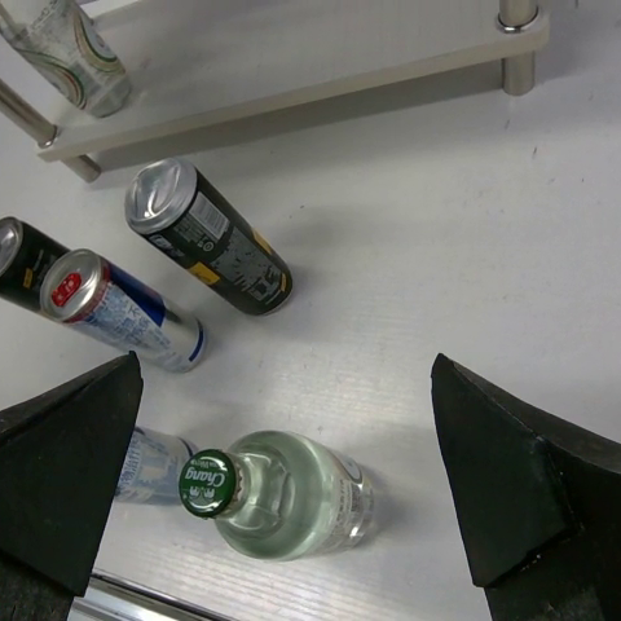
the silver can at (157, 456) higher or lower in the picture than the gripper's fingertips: lower
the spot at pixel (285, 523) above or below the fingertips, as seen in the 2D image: below
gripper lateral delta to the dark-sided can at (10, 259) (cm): 20 to the left
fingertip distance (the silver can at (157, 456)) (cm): 24
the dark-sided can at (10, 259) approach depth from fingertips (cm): 17
